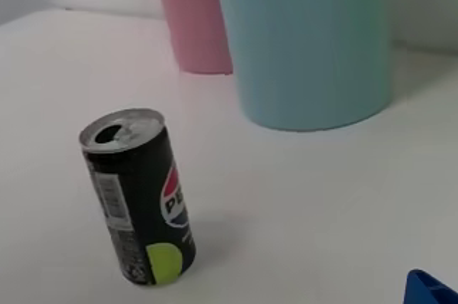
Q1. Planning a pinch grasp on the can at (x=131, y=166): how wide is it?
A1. 49 mm, roughly.

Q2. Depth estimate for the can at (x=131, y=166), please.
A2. 317 mm from the camera.

